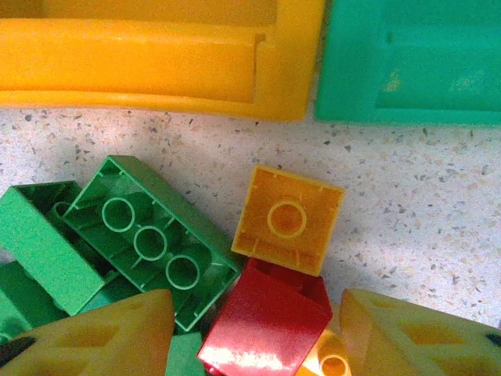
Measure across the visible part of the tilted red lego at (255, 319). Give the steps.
Actual span ≈ 3.2 cm
Endpoints: (224, 302), (310, 350)
Apparent span = √((310 - 224)² + (350 - 302)²) = 98 px
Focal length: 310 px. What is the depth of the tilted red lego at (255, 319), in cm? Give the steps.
Depth = focal length × actual span / apparent span = 310 × 3.2 / 98 = 10.1 cm
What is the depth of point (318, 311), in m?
0.098
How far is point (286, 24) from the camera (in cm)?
6.9
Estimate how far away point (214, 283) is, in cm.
11.6
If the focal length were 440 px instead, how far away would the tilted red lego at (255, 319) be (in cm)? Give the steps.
Depth = focal length × actual span / apparent span = 440 × 3.2 / 98 = 14.4 cm
